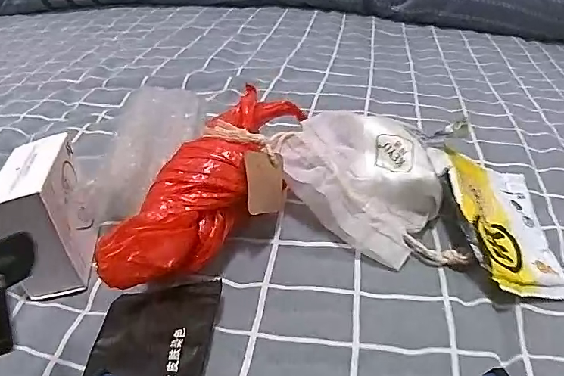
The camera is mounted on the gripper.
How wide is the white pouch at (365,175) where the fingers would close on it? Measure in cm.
Around 9.8 centimeters.

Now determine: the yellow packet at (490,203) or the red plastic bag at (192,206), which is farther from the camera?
The yellow packet.

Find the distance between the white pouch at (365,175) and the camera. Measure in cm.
Around 28.0 centimeters.

